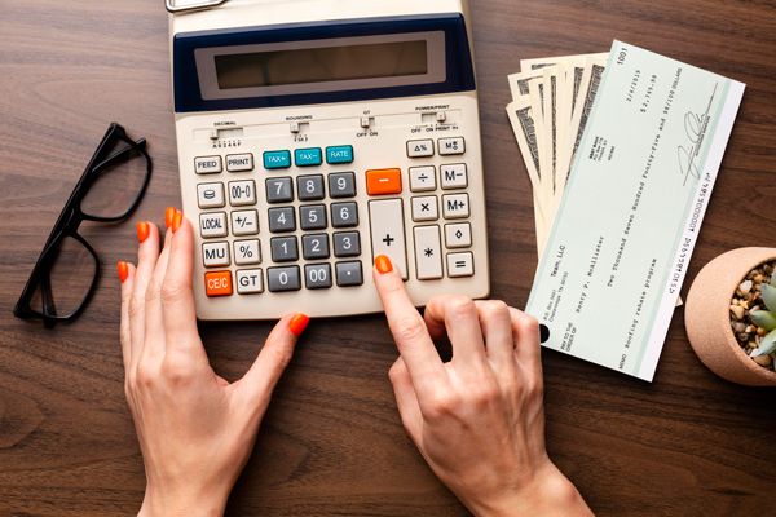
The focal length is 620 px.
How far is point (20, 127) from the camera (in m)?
0.415
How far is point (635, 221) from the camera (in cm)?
40.6
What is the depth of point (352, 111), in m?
0.388
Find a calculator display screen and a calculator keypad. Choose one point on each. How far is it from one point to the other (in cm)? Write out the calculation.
Calculator display screen: pixel (321, 65), depth ~ 38.1 cm
Calculator keypad: pixel (333, 217), depth ~ 38.5 cm
Difference across the image ~ 9.4 cm
Depth difference = 38.5 - 38.1 = 0.4 cm
Total distance = sqrt(difference across the image**2 + depth difference**2) = sqrt(9.4**2 + 0.4**2) = 9.4 cm
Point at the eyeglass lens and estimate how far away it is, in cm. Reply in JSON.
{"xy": [115, 184], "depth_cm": 41.5}
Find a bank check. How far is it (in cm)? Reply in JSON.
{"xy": [633, 210], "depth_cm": 40.6}
